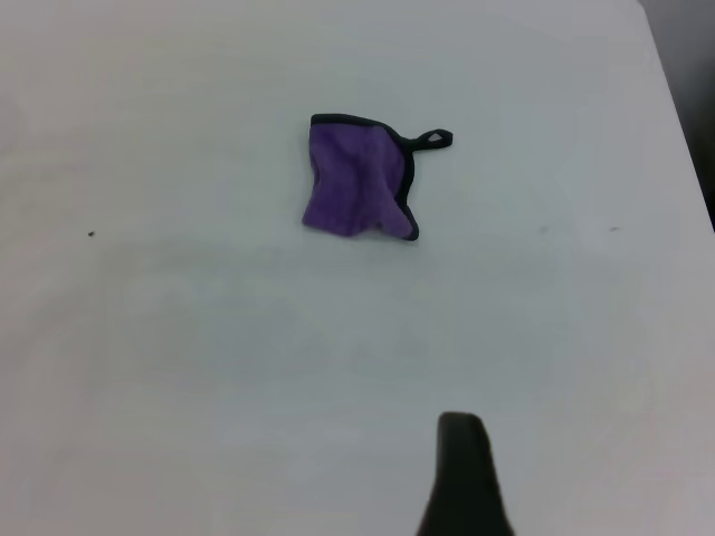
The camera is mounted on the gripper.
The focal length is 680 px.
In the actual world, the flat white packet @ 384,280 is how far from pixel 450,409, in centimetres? I can't see the flat white packet here.
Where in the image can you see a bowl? I don't see the bowl anywhere in the frame.
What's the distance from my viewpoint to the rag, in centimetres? 56.9 cm
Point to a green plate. The camera can't see the green plate from here.
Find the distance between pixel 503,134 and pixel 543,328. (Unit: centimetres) 19.4 cm
